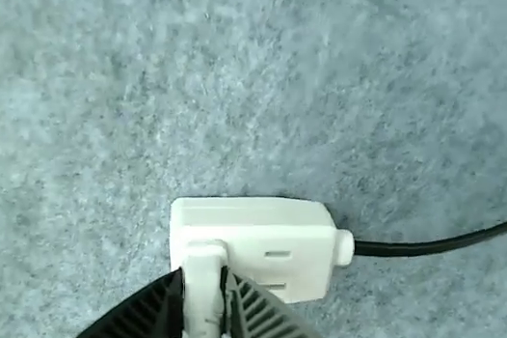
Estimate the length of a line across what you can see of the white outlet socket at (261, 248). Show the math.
Actual size: about 5.3 cm
Opposite edges: (170, 241), (352, 255)
Size in the image = sqrt((352 - 170)^2 + (255 - 241)^2) = 183 px
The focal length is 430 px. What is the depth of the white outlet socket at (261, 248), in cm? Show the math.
Distance = focal length * actual size / size in the image = 430 * 5.3 / 183 = 12.5 cm
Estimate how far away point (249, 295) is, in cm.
10.9
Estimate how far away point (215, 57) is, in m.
0.097
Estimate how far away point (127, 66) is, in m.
0.092
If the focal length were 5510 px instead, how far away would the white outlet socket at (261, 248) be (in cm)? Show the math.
Distance = focal length * actual size / size in the image = 5510 * 5.3 / 183 = 159.6 cm
